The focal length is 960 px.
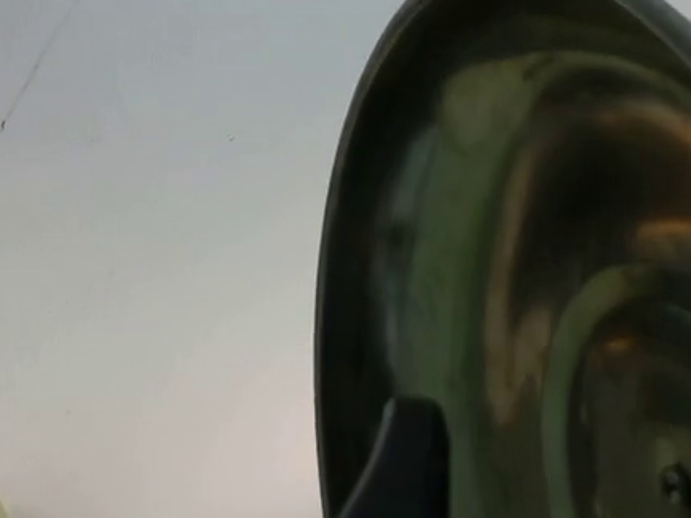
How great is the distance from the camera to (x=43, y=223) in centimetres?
58.0

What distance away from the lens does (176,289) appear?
24.52 inches

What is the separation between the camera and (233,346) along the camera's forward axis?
2.158ft

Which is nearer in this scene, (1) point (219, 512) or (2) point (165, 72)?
(2) point (165, 72)

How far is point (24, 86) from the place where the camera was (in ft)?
1.745

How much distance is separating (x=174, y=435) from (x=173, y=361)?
69 millimetres

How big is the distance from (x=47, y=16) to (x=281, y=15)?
0.124 meters

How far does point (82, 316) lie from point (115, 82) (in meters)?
0.164

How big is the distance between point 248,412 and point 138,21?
297 mm

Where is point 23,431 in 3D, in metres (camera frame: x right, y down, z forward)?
(-0.218, 0.117, 0.666)

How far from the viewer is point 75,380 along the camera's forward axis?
64.9 centimetres

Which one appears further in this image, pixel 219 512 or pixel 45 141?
pixel 219 512

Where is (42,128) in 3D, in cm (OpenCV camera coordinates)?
(-17.0, -7.4, 54.6)

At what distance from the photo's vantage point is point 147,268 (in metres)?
0.610

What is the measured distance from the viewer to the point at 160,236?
599 millimetres

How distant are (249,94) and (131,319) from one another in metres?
0.175

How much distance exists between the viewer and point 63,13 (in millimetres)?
514

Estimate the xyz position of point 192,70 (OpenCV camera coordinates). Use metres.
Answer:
(-0.086, -0.106, 0.541)

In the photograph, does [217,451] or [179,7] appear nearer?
[179,7]

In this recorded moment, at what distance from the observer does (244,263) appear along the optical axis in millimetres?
622

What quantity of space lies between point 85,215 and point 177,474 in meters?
0.229
